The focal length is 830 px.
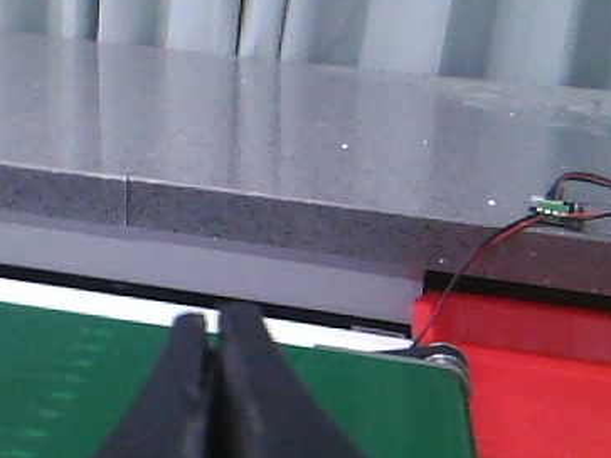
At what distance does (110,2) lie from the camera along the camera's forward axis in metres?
1.179

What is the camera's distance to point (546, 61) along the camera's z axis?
1.176 m

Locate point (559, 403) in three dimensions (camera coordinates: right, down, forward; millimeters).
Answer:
(157, 107, 560)

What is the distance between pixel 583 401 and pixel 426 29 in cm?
71.2

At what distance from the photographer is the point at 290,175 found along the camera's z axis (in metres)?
0.643

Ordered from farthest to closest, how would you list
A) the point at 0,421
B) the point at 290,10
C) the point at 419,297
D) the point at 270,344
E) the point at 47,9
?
the point at 47,9
the point at 290,10
the point at 419,297
the point at 0,421
the point at 270,344

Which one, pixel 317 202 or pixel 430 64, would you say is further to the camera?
pixel 430 64

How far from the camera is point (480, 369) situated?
0.587 metres

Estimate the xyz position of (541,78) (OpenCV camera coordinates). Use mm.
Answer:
(324, -210, 1184)

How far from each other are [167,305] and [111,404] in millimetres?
251

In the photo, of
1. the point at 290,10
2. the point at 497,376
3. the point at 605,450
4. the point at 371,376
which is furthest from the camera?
the point at 290,10

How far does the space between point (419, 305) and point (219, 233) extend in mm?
150

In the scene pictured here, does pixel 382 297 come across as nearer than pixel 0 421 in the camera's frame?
No

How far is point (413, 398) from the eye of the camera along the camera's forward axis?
412 mm

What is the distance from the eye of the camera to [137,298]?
25.34 inches

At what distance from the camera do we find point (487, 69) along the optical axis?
3.959 feet

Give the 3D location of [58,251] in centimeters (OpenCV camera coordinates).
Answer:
(-19.3, 1.9, 63.7)

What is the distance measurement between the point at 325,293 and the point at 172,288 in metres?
0.118

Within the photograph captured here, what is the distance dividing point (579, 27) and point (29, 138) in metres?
0.805

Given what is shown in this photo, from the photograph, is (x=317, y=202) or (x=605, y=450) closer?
(x=605, y=450)

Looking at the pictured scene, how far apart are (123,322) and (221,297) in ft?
0.642

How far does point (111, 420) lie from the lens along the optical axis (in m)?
0.367

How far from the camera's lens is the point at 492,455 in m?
0.498
